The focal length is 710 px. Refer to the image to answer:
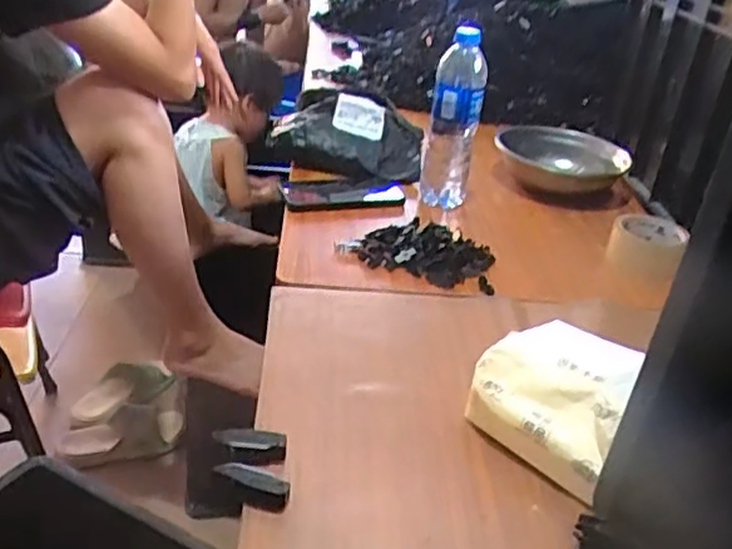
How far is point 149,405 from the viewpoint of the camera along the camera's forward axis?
1528mm

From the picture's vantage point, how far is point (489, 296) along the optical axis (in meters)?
0.81

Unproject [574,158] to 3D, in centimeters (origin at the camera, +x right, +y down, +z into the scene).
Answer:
(35.7, -19.9, 122.2)

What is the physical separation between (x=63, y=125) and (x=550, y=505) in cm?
67.9

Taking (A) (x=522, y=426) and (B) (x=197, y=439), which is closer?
(A) (x=522, y=426)

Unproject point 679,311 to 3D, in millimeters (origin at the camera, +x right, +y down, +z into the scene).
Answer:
(193, 23, 439)

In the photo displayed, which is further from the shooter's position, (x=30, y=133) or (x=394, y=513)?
(x=30, y=133)

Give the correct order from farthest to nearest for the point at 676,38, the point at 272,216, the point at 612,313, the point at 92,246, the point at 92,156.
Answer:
the point at 92,246, the point at 272,216, the point at 676,38, the point at 92,156, the point at 612,313

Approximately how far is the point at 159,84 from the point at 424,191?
15.15 inches

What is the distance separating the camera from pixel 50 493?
3.050 feet

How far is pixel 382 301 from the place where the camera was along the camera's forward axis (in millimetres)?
784

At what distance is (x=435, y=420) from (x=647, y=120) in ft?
2.66

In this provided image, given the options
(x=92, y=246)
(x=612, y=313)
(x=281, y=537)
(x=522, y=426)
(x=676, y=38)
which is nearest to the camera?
(x=281, y=537)

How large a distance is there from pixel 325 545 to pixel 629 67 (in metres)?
1.07

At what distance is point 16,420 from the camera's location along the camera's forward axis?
1.05m

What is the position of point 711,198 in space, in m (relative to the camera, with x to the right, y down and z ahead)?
(0.192, -0.042, 0.397)

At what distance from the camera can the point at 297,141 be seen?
1105 millimetres

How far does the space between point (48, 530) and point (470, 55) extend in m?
0.84

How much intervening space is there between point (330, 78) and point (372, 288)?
1008mm

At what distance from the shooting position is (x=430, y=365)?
2.222ft

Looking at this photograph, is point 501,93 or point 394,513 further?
point 501,93

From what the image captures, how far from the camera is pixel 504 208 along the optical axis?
1074mm

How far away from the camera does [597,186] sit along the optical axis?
44.83 inches
